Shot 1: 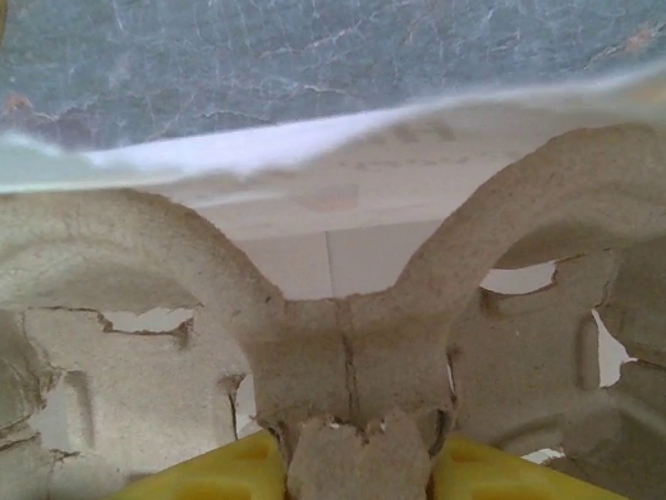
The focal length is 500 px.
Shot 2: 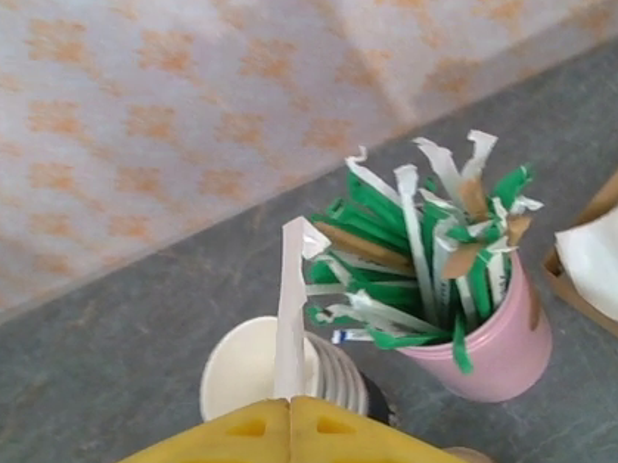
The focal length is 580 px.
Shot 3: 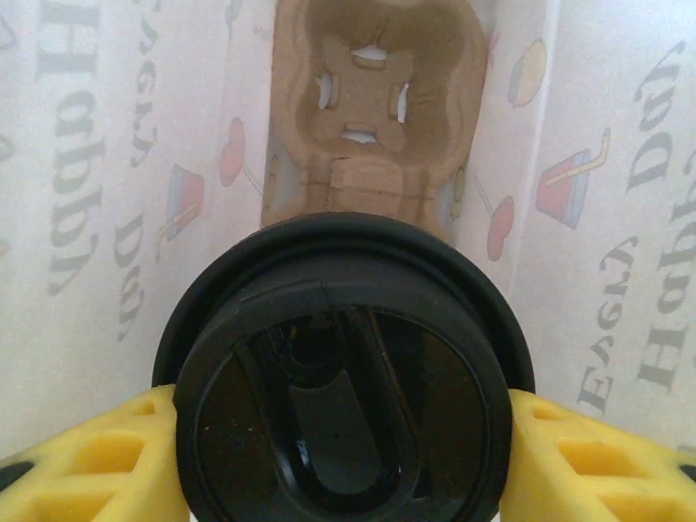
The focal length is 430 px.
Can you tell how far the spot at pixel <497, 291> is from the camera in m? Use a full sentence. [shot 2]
Along the camera's viewing axis, the spot at pixel <497, 291> is 0.332 meters out.

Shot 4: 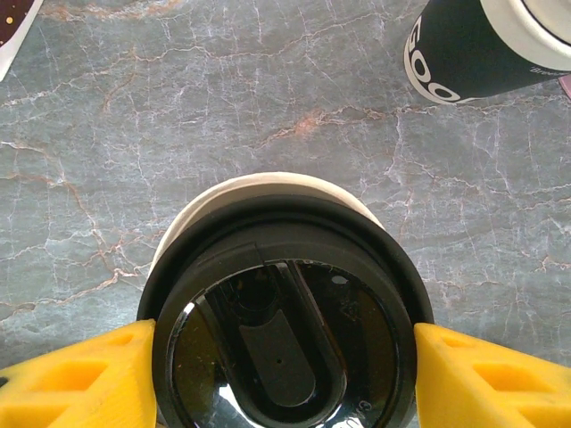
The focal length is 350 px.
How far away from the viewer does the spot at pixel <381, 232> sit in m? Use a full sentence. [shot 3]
In camera coordinates, the spot at pixel <381, 232> has a depth of 0.096 meters.

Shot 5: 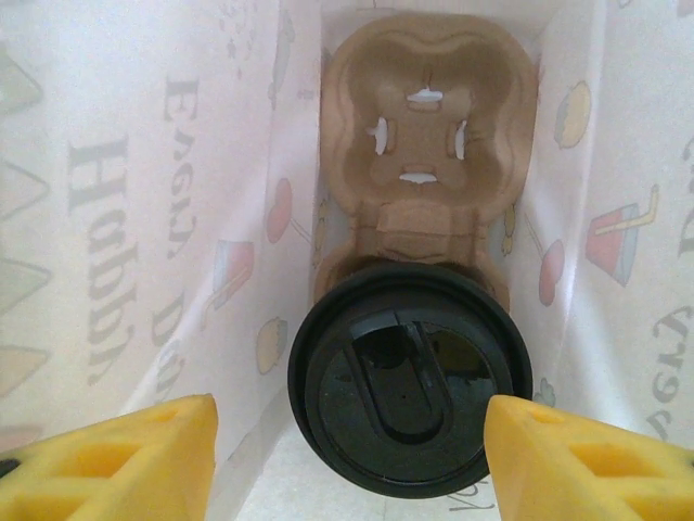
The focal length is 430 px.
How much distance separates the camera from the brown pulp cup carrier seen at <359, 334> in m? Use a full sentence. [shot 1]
The camera sees the brown pulp cup carrier seen at <359, 334> at a depth of 0.068 meters.

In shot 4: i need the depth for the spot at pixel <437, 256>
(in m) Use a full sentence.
The distance between the lens and the spot at pixel <437, 256> is 0.237 meters.

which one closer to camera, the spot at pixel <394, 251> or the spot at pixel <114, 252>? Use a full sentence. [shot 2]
Of the spot at pixel <114, 252> and the spot at pixel <394, 251>, the one nearer the lens is the spot at pixel <394, 251>.

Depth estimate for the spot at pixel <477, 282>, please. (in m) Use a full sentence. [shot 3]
The distance from the camera to the spot at pixel <477, 282> is 0.098 meters.

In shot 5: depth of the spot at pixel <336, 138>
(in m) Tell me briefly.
The spot at pixel <336, 138> sits 0.217 meters from the camera.

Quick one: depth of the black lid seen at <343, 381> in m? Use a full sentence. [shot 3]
Measured from the camera, the black lid seen at <343, 381> is 0.080 meters away.

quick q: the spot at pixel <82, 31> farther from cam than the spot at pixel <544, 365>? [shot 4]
Yes.

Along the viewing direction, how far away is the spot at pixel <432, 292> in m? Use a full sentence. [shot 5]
The spot at pixel <432, 292> appears at a camera distance of 0.141 meters.

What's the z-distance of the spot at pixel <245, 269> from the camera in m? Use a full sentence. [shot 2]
Along the camera's viewing axis, the spot at pixel <245, 269> is 0.655 meters out.

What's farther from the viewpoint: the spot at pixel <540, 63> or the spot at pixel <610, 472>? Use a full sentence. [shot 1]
Of the pair the spot at pixel <540, 63> and the spot at pixel <610, 472>, the one farther out is the spot at pixel <540, 63>.

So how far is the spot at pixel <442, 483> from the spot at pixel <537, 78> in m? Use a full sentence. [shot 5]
distance from the spot at pixel <442, 483> to the spot at pixel <537, 78> is roughly 0.184 meters

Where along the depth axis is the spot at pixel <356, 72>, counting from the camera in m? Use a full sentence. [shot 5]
From where the picture was taken, the spot at pixel <356, 72> is about 0.217 meters away.

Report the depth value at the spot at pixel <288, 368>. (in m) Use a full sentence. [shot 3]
Measured from the camera, the spot at pixel <288, 368> is 0.079 meters away.

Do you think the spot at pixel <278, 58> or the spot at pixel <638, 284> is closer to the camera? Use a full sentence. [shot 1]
Comparing the spot at pixel <278, 58> with the spot at pixel <638, 284>, the nearer to the camera is the spot at pixel <638, 284>.

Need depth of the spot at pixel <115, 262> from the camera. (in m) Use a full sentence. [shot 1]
The camera sees the spot at pixel <115, 262> at a depth of 0.073 meters.

